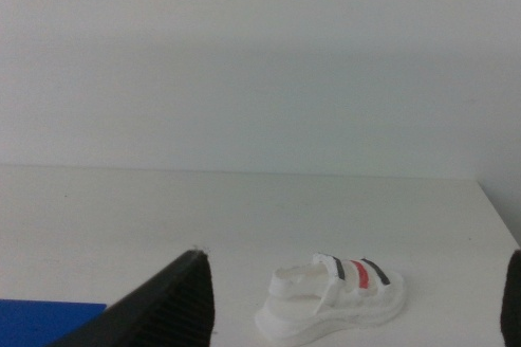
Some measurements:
Q1. Is the shoe near (333, 293) still farther away than 300 mm along the line the tool tip is pointing?
(A) No (B) Yes
A1. (A)

Q2. What's the planar correction from the current tool axis to the shoe near (333, 293)?
(A) 6 mm to the left; 165 mm down (B) 6 mm to the left; 165 mm up
A2. (A)

